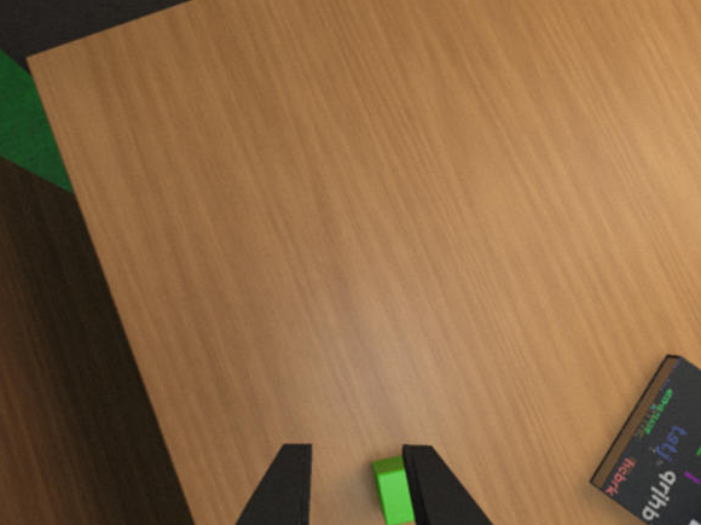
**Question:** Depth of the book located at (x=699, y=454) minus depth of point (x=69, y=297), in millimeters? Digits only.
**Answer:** -237

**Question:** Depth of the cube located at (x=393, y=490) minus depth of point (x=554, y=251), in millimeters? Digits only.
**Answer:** -76

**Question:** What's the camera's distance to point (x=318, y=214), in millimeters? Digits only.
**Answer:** 489

